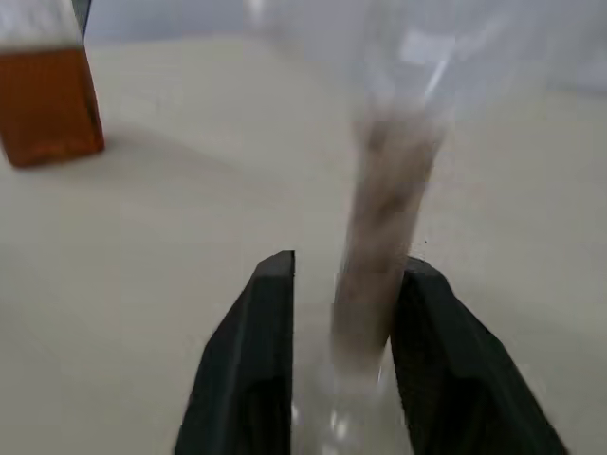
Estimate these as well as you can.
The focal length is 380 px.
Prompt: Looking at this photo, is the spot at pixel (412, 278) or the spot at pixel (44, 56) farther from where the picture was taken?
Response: The spot at pixel (44, 56)

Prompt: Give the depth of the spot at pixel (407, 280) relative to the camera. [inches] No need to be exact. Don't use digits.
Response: Three inches

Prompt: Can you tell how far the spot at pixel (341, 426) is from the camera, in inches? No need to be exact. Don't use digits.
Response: Four inches

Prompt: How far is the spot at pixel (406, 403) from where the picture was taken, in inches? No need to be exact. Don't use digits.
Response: Three inches

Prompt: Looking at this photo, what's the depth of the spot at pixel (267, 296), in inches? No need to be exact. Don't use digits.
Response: Three inches

